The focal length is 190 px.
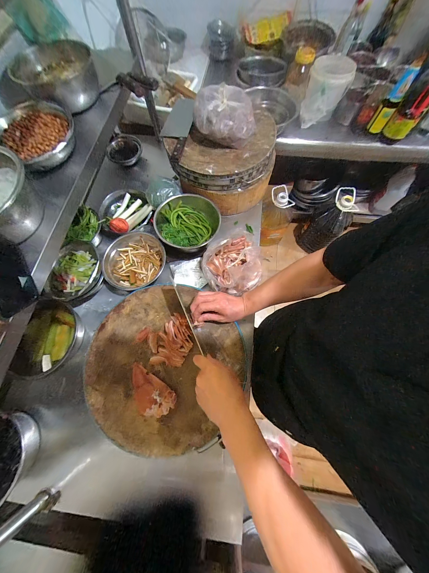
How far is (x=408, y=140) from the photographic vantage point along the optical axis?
966mm

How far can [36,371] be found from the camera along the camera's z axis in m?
0.576

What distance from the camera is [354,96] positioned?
0.987 metres

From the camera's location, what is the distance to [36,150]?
1.634 feet

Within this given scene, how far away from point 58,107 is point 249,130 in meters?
0.567

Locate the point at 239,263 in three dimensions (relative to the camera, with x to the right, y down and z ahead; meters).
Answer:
(0.084, -0.077, 0.640)

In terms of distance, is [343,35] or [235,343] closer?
[235,343]

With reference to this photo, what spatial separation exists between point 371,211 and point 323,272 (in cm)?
158.0

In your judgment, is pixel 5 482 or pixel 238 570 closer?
pixel 5 482

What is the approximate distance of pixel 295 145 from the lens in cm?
100.8

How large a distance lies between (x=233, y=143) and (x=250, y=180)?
0.430ft

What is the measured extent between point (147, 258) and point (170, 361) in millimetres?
421

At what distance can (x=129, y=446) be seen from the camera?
0.429 metres

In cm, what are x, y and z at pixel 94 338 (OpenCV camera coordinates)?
(-32.6, 14.1, 50.9)

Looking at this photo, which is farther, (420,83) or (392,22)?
(392,22)

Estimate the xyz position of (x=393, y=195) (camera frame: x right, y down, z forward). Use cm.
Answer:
(130.2, -66.2, 136.1)

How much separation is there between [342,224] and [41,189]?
1.580 meters

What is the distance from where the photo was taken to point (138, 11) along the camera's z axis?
1087mm

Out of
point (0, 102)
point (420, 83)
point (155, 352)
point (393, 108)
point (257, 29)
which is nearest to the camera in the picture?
point (155, 352)

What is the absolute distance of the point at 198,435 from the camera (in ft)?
1.431

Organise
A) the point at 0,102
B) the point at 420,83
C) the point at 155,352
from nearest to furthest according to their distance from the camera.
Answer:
the point at 155,352 < the point at 0,102 < the point at 420,83

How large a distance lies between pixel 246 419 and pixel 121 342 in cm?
36.5

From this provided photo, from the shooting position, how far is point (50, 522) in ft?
1.713
